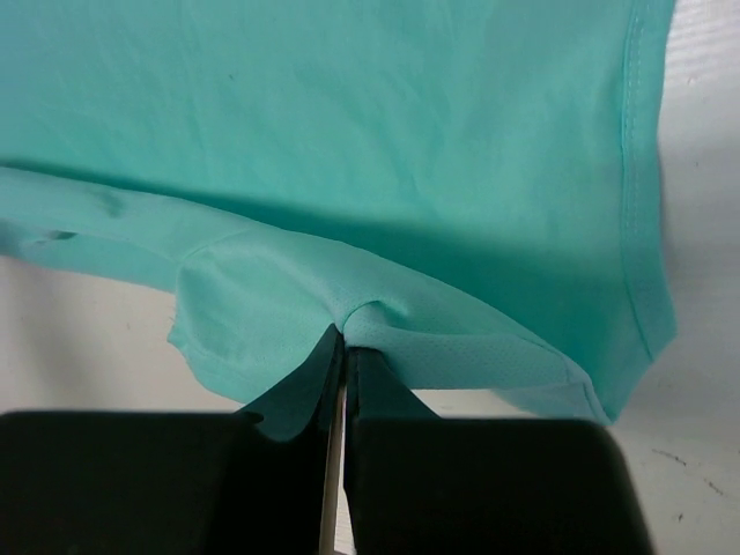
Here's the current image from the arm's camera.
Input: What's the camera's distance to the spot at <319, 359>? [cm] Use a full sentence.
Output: The camera sees the spot at <319, 359> at a depth of 11.0 centimeters.
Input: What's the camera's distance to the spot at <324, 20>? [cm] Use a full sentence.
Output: The camera sees the spot at <324, 20> at a depth of 22.4 centimeters.
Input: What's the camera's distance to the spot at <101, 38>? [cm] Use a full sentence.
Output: The camera sees the spot at <101, 38> at a depth of 29.2 centimeters.
